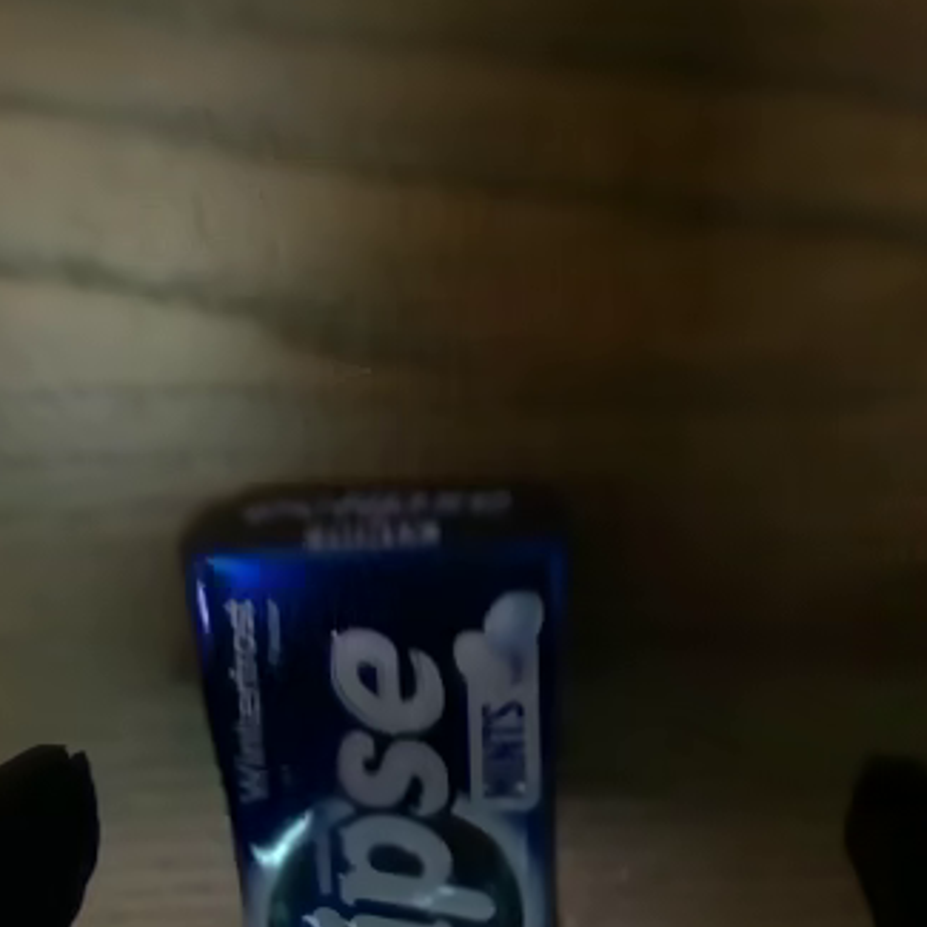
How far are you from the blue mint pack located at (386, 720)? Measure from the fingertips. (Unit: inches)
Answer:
0.6in.
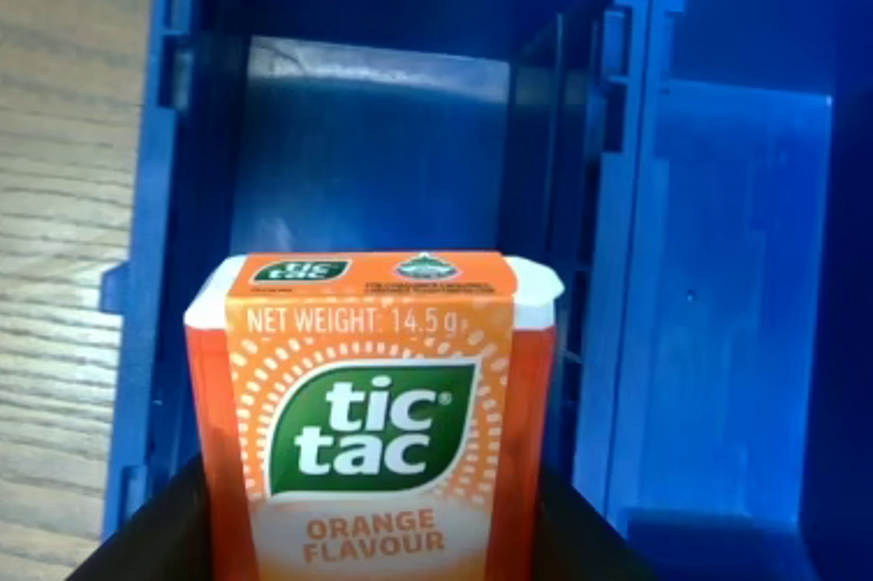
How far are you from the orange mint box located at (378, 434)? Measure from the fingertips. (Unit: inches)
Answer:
1.0in.
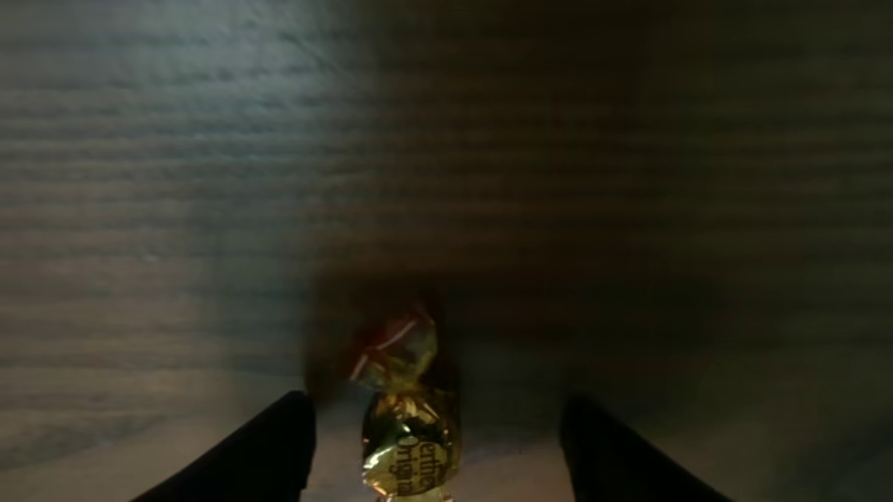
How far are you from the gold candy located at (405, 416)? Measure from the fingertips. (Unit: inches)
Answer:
0.6in.
